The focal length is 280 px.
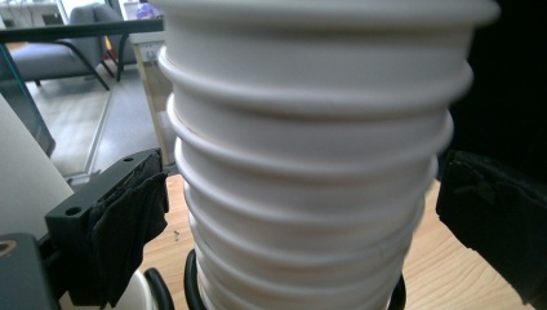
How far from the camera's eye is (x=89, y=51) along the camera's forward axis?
2772 millimetres

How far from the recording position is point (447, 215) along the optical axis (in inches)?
3.35

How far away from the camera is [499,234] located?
0.231ft

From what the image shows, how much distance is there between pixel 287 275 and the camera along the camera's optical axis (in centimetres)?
6.6

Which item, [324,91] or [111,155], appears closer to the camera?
[324,91]

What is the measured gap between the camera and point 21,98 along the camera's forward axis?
1.491 metres

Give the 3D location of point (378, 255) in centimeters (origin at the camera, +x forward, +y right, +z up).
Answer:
(7.7, 2.9, -2.8)

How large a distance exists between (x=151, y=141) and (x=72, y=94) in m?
1.531

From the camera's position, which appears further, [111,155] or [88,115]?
[88,115]

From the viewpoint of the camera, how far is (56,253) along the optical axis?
5.8 centimetres

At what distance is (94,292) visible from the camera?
62 millimetres

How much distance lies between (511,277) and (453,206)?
0.069 feet

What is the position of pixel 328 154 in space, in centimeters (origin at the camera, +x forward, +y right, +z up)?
(5.7, 1.2, 0.0)

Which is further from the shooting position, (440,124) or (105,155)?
(105,155)

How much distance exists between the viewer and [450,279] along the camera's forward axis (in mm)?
264

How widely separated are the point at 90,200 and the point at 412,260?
0.304 metres

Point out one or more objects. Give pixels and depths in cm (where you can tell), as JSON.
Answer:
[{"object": "black ring", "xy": [192, 288]}, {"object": "ribbed rims", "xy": [303, 194], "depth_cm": 5.5}]

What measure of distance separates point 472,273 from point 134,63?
144.51 inches
